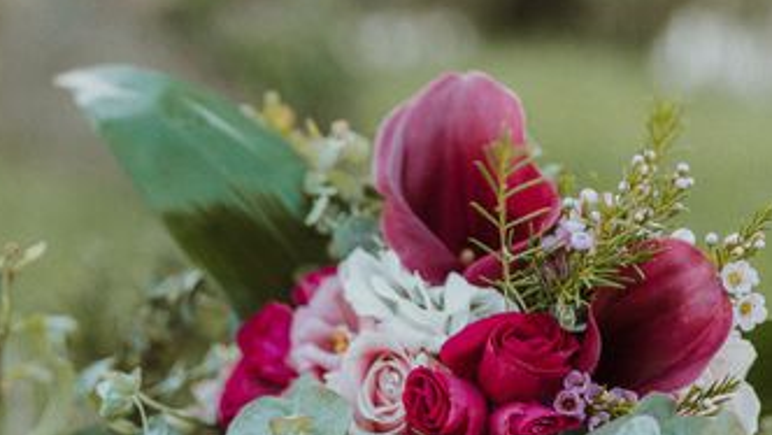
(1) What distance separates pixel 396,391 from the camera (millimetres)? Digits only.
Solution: 1023
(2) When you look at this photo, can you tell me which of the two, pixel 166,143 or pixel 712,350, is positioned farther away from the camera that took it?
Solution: pixel 166,143
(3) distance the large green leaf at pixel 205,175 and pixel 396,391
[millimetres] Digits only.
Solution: 206
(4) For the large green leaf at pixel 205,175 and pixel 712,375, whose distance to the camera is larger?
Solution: large green leaf at pixel 205,175
